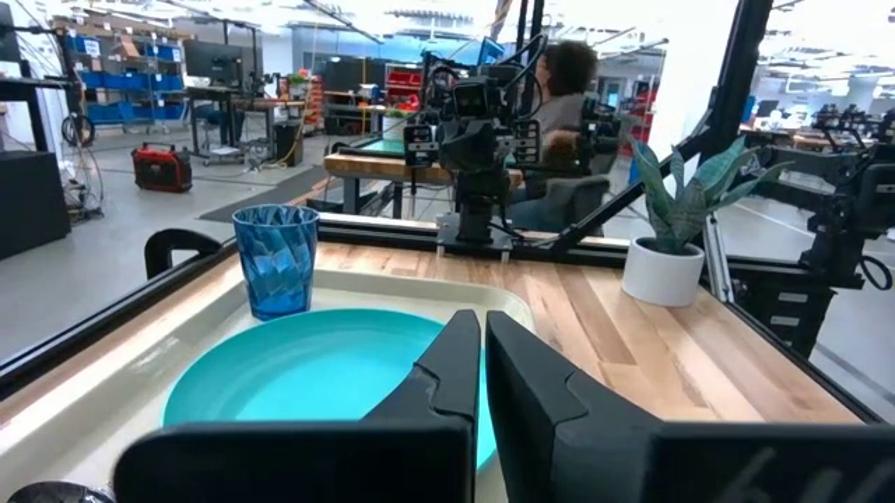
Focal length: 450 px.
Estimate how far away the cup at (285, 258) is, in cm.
46.2
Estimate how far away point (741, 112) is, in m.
0.66
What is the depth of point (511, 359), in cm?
7.8
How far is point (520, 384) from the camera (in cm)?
7.1
